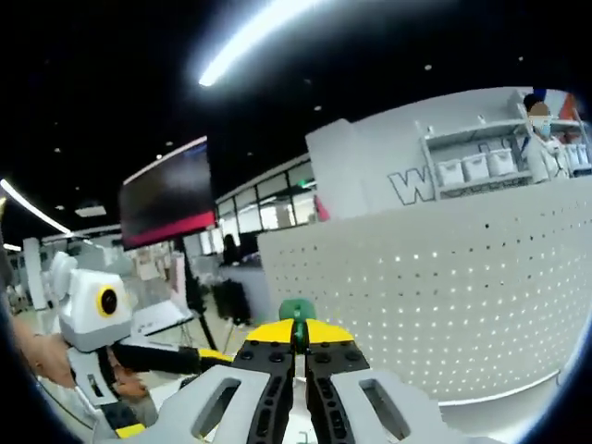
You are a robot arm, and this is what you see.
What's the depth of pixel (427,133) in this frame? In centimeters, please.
168 cm from the camera.
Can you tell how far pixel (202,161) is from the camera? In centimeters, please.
Roughly 61 cm from the viewpoint.
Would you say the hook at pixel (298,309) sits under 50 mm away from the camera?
No.
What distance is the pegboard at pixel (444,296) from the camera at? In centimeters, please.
It's roughly 20 cm from the lens.
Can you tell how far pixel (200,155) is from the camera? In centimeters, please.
Around 61 cm.
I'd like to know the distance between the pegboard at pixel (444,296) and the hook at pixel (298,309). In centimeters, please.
About 21 cm apart.
